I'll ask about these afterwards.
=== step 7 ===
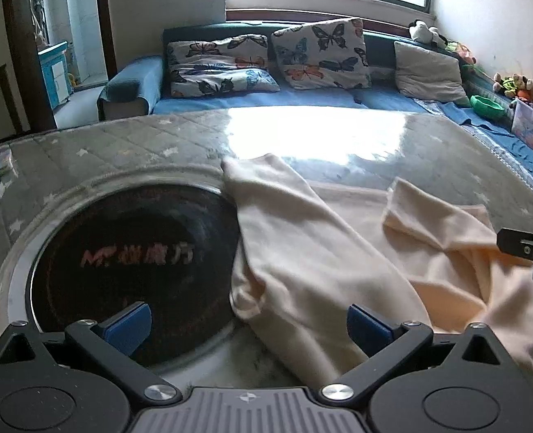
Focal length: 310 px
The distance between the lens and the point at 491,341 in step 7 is 3 inches.
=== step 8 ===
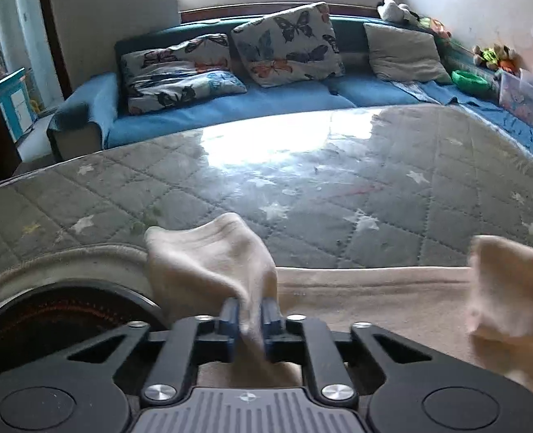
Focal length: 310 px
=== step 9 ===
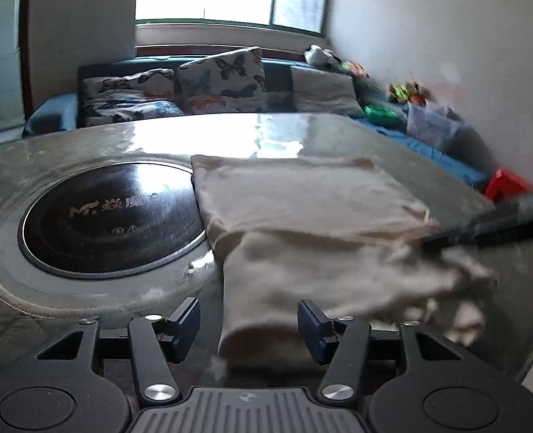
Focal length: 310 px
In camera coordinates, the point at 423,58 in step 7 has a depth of 69 inches.
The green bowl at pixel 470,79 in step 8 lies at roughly 58 inches from the camera.
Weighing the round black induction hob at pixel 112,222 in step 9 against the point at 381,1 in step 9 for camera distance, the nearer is the round black induction hob at pixel 112,222 in step 9.
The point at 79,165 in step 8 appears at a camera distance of 12 inches.
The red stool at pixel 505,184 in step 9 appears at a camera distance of 53 inches.
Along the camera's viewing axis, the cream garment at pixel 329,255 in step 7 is 9 inches out.
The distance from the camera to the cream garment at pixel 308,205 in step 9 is 13 inches.
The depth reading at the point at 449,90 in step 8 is 59 inches.
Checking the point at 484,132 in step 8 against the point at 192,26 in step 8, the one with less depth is the point at 484,132 in step 8.
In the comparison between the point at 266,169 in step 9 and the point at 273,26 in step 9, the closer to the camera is the point at 266,169 in step 9.
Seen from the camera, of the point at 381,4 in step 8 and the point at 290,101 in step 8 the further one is the point at 381,4 in step 8.
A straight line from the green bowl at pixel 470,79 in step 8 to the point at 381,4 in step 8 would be 37 inches long.
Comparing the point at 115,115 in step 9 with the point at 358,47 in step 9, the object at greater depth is the point at 358,47 in step 9.
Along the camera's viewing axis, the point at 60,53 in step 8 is 53 inches out.
